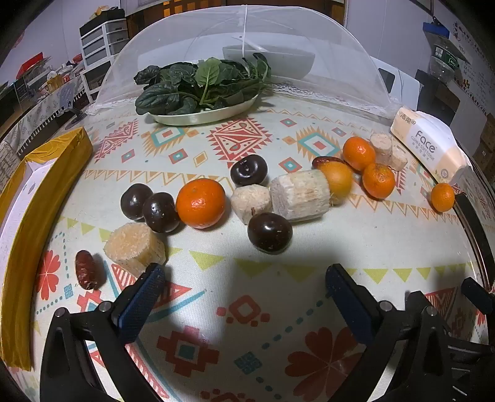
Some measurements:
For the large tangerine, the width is 1.3 inches.
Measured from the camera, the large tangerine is 4.5 inches away.
